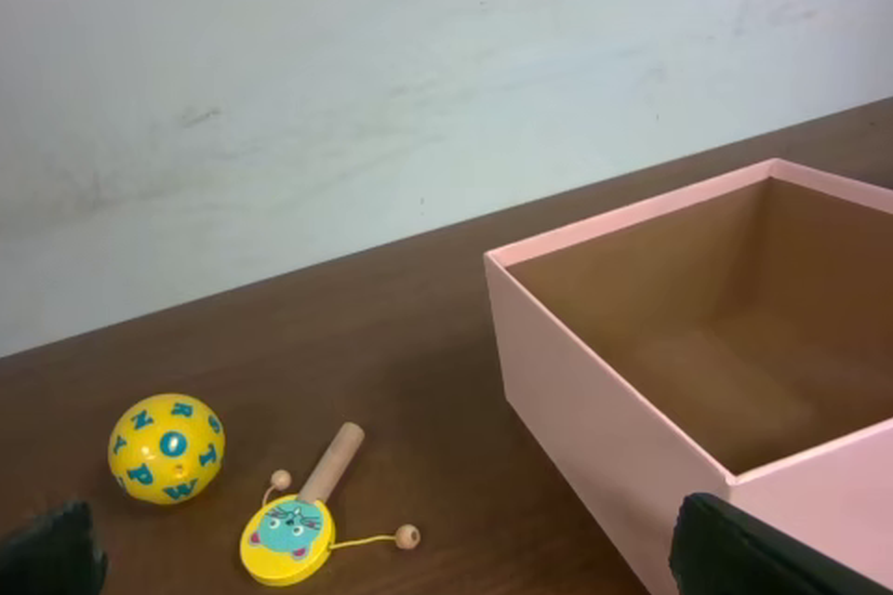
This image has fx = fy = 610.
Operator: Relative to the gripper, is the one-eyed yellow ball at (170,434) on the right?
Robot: no
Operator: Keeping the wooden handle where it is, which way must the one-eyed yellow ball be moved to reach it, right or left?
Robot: right
